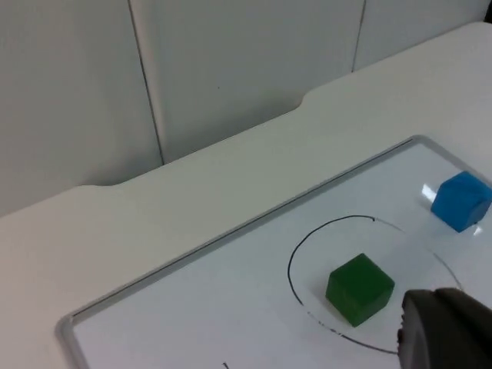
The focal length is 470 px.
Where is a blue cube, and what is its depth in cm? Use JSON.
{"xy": [460, 200], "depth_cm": 58.9}
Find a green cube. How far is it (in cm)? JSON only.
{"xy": [359, 289], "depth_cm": 49.3}
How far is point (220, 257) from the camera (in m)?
0.590
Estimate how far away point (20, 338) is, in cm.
52.2
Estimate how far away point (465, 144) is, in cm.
74.3
